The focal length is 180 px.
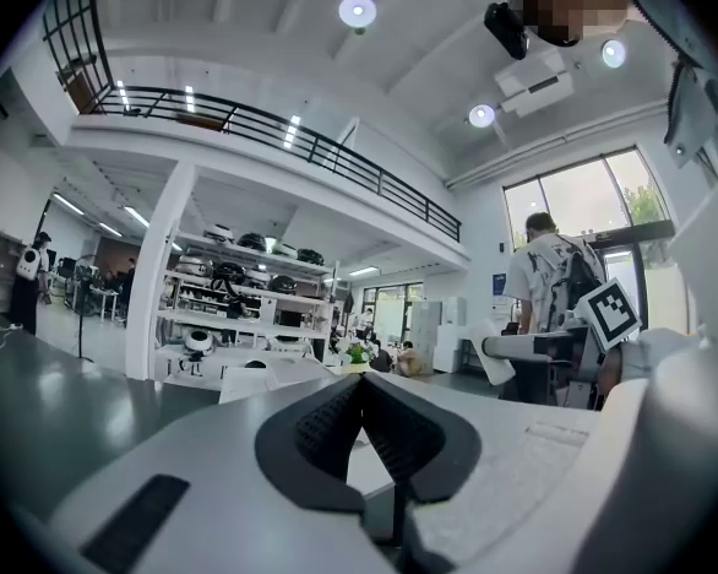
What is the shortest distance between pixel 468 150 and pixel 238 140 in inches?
211.82

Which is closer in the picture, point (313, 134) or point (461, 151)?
point (313, 134)

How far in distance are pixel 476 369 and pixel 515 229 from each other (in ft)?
10.722

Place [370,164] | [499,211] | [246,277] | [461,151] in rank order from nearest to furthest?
[246,277]
[370,164]
[499,211]
[461,151]

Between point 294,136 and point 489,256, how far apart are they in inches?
172.55

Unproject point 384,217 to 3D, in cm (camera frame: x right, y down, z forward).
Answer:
(37.8, -104.7, 267.3)

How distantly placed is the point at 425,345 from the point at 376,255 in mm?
2427

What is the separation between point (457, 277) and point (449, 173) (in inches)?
108.91

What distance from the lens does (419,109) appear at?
10.323 feet

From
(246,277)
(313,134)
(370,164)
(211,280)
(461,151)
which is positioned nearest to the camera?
(211,280)

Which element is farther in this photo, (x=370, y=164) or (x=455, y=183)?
(x=455, y=183)

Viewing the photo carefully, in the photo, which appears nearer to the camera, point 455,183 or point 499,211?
point 499,211

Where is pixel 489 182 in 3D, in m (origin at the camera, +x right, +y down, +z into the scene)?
(3.282, -2.618, 3.674)

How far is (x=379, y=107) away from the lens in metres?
3.087

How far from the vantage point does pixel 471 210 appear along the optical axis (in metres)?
4.012

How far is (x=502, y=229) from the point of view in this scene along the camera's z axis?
3.351 meters

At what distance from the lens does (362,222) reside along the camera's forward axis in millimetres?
2505

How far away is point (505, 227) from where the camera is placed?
130.46 inches

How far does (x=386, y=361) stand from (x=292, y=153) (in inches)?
161.46

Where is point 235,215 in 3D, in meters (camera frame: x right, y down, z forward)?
(-2.300, -1.316, 2.955)

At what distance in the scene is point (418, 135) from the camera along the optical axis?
11.776ft

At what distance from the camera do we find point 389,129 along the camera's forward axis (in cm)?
320.6

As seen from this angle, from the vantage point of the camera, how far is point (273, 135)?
6.605 ft
